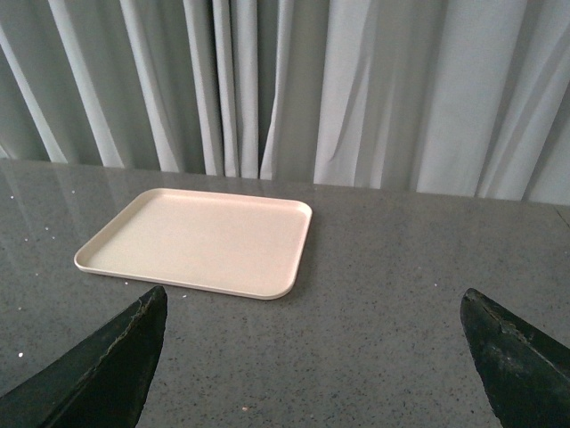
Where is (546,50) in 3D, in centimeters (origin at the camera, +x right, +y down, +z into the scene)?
(34.9, -22.4, 47.0)

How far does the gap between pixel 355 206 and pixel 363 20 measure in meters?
0.28

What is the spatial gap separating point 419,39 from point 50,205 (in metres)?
0.67

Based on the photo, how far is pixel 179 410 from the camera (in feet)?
1.03

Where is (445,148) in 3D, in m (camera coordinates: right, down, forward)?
(0.266, -0.116, 0.585)

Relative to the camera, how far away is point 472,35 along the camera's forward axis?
0.48 meters

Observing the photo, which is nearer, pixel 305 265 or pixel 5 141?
pixel 305 265

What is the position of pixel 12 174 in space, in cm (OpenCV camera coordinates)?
(-57.4, -9.3, 74.0)

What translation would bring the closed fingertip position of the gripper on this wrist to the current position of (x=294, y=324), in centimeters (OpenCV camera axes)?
(0.2, 9.6, 29.6)

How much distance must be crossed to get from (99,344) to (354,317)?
0.36m

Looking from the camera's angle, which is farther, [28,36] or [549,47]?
[28,36]

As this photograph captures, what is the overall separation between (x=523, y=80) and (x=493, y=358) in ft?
1.83

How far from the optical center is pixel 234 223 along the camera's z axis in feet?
1.88

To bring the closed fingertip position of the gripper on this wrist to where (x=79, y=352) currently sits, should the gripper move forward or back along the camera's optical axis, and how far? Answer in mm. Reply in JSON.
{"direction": "back", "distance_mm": 30}

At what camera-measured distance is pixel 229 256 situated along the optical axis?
49.8 cm

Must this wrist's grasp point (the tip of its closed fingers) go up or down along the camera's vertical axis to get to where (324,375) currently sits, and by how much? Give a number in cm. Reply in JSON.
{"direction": "down", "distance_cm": 13.1}

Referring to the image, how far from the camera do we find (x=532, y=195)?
61.2 centimetres

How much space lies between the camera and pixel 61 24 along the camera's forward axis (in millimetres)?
604

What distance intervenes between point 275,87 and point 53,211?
43.5 cm

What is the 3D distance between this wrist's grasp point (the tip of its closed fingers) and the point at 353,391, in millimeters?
274

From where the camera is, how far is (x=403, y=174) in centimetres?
65.8

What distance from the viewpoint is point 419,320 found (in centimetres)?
40.1

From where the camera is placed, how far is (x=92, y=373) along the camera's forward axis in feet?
0.22

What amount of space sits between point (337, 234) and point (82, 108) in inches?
23.45

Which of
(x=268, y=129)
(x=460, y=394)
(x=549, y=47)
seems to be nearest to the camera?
(x=460, y=394)

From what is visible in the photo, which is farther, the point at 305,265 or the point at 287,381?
the point at 305,265

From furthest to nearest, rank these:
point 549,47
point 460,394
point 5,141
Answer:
point 5,141 > point 549,47 > point 460,394
